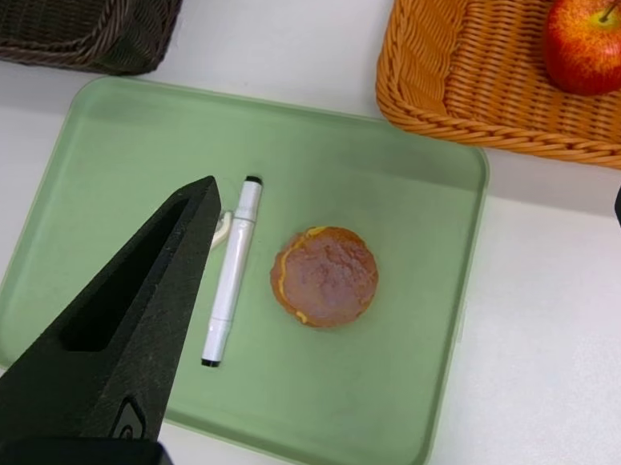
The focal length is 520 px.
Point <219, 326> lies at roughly 41.6 cm from the camera.
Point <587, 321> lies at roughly 35.7 cm from the camera.
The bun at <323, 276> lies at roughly 35.6 cm from the camera.
